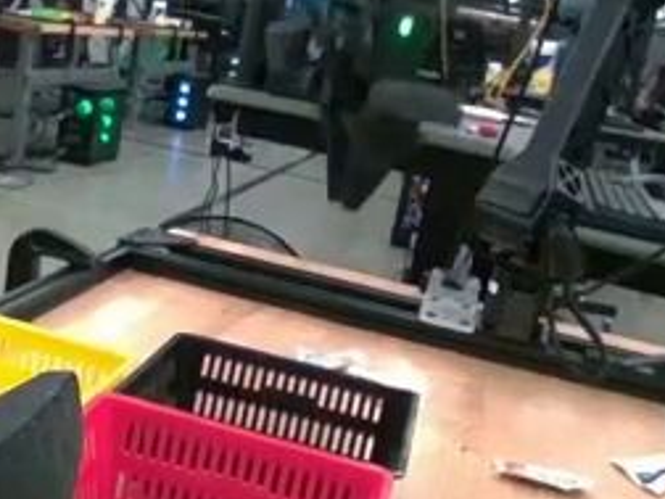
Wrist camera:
Taking depth into account, point (365,178) and point (14,165) are 151.0 inches apart.
Taking depth into account, point (618,452) and point (281,302) are 12.6 inches apart.
Taking depth into account, point (40,341) and point (273,141) are 31.2 inches apart.
Looking through the camera, point (273,141) is about 48.9 inches away.
